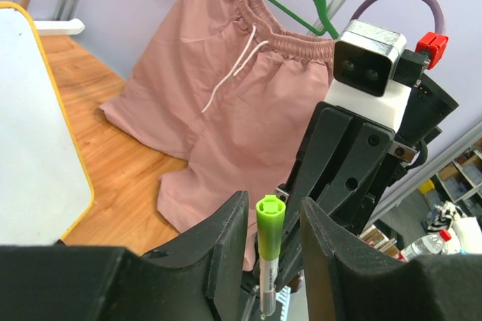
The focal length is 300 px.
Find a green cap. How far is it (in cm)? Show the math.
Position in the image: (269, 206)
Opposite edges: (257, 227), (282, 227)
Span in pixels = 282 - 257 = 25 px
Actual span ≈ 1.1 cm
Depth = focal length * actual span / span in pixels = 300 * 1.1 / 25 = 13.2 cm
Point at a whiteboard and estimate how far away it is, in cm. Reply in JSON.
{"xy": [33, 194], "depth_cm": 34.7}
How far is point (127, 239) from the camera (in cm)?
48.6
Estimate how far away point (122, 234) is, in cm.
48.5
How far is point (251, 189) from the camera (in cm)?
63.2
